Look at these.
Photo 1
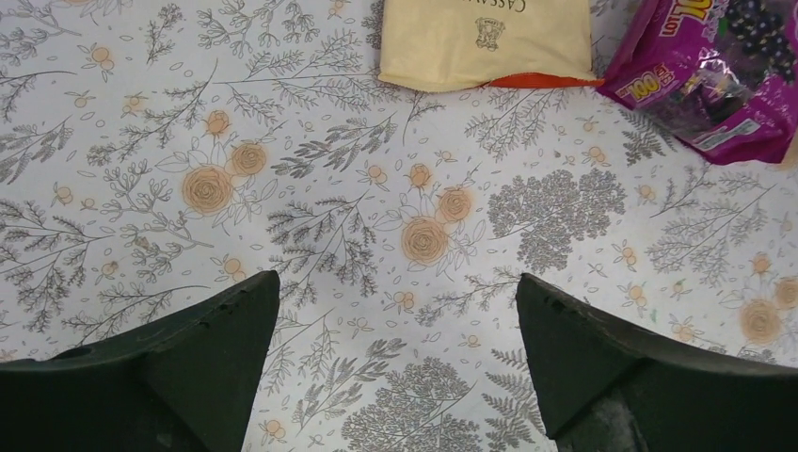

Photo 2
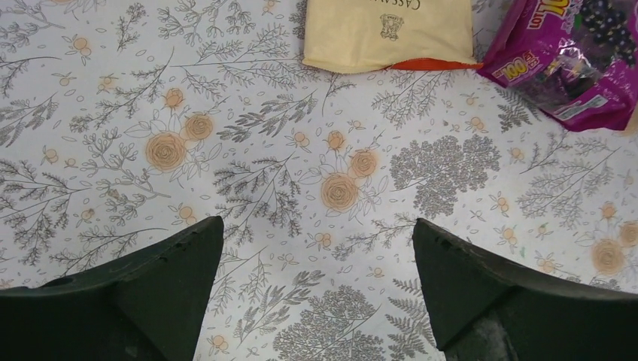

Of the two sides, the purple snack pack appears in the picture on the right.
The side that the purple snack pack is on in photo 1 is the right.
